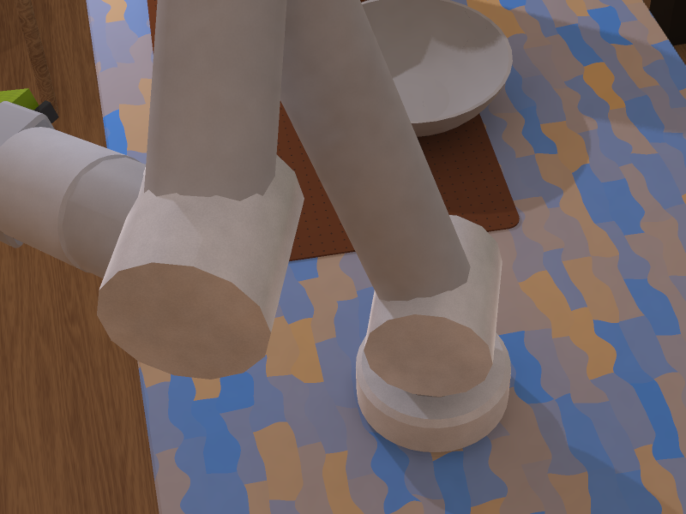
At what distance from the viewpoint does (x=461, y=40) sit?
1098mm

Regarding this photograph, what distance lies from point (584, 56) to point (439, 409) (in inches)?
17.16

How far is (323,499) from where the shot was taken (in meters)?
0.817

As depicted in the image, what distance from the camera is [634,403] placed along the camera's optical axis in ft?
2.822

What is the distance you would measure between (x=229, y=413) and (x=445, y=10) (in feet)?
1.412

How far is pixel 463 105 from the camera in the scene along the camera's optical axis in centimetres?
106.7

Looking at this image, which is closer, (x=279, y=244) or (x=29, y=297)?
(x=279, y=244)

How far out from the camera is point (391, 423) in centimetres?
82.6

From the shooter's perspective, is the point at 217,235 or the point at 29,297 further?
the point at 29,297

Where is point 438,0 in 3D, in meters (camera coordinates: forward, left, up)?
(1.099, -0.083, 0.222)

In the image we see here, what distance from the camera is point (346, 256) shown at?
96.3 cm

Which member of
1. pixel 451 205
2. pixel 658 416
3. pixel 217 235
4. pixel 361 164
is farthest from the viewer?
pixel 451 205

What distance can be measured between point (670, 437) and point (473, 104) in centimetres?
34.6

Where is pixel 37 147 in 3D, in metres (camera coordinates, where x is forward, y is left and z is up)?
(0.645, 0.155, 0.056)

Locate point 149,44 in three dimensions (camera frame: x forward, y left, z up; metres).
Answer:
(1.153, 0.176, 0.193)

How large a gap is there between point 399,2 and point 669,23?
149.3 cm

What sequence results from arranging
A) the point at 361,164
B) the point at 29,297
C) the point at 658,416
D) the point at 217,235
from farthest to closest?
the point at 29,297 > the point at 658,416 > the point at 361,164 > the point at 217,235

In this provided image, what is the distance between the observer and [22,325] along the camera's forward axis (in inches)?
81.03

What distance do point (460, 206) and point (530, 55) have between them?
205 mm

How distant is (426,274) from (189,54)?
0.784 feet

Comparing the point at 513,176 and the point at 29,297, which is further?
the point at 29,297

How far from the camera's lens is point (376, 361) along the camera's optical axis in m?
0.788

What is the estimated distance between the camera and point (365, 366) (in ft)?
2.774
